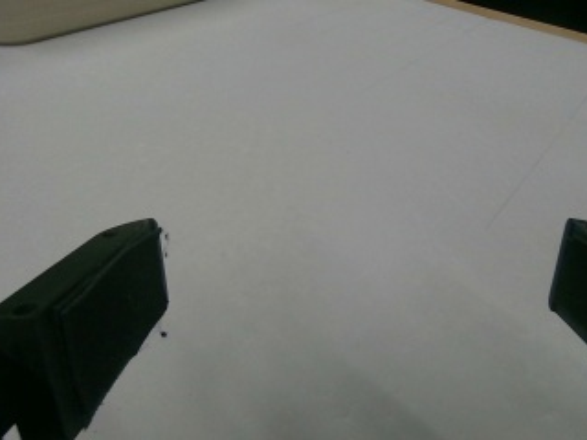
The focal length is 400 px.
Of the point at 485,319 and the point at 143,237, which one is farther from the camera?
the point at 485,319

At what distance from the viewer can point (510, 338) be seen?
13.7cm

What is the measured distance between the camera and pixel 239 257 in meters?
0.165

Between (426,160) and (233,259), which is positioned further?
(426,160)

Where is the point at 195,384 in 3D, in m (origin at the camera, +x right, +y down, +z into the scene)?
(-0.031, 0.052, 0.129)

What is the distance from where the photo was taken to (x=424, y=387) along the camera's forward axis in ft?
0.411

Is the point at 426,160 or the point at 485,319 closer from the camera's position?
the point at 485,319

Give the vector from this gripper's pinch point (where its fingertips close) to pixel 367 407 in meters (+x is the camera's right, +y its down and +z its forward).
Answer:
(0.006, 0.052, 0.010)

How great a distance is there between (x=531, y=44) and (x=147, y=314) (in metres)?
0.388

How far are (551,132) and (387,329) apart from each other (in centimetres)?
18.0

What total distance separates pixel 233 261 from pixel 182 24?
0.907ft

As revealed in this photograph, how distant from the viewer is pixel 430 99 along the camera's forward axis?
0.853 feet

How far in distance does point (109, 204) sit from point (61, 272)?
0.131 m

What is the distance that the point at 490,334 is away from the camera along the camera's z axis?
0.454 ft

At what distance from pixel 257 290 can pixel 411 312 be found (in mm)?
59

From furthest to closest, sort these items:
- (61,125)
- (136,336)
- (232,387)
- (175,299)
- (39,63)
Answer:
1. (39,63)
2. (61,125)
3. (175,299)
4. (232,387)
5. (136,336)

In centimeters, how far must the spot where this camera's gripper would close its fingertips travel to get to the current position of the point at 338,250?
5.7

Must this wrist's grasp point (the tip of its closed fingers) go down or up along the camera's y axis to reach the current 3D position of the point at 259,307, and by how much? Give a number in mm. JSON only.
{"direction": "down", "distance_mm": 26}

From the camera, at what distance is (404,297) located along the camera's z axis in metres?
0.150

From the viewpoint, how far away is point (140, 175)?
20.5 cm

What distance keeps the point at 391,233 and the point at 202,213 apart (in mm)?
85

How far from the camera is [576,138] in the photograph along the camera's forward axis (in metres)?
0.228

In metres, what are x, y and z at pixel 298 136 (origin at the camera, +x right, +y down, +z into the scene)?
(0.003, -0.048, 0.229)

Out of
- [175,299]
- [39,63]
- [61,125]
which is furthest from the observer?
[39,63]

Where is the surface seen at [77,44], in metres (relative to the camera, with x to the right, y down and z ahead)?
(-0.167, -0.137, 0.323)

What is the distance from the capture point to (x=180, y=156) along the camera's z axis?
0.216m

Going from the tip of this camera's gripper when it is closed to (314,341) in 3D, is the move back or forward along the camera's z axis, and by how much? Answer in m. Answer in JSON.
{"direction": "forward", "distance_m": 0.027}
